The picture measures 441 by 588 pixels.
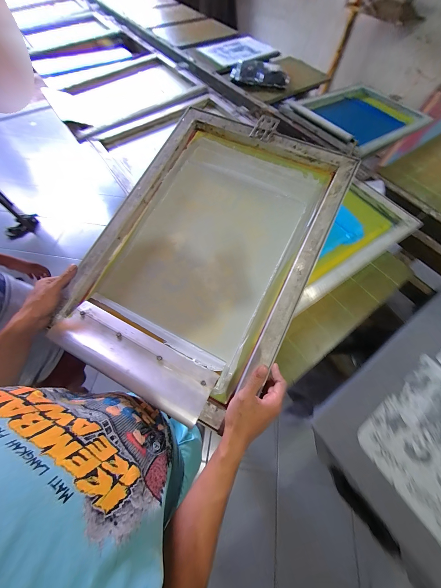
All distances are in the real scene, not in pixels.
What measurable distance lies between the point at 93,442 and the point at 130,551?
0.351 ft

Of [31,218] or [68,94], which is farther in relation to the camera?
[31,218]

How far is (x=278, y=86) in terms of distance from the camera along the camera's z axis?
1193 mm

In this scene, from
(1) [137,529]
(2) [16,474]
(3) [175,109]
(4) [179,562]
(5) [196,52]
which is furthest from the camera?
(5) [196,52]

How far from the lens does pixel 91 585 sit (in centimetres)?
14.7

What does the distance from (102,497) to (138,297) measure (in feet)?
1.10

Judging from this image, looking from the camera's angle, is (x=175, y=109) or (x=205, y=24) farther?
(x=205, y=24)

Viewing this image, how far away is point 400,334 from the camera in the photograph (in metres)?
0.58

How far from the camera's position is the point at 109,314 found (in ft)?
1.44

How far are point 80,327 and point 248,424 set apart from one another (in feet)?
1.18

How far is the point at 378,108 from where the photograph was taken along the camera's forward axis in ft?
3.77

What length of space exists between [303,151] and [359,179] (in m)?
0.39

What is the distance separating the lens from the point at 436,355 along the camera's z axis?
560mm

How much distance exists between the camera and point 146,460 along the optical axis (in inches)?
11.59

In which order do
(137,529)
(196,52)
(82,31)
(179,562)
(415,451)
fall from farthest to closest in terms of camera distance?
(82,31) → (196,52) → (415,451) → (179,562) → (137,529)

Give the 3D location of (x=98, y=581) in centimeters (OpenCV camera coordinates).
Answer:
(-9.0, 21.3, 15.1)

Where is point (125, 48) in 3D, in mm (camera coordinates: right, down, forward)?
(-642, -1658, 1380)

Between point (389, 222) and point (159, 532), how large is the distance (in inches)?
37.16

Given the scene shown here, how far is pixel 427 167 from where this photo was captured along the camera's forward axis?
2.899 feet

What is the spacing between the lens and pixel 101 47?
1.39m

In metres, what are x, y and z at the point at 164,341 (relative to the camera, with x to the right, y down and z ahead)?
(-0.115, 0.097, 0.418)

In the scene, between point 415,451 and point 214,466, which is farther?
point 415,451

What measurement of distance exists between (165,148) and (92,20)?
192.9 cm
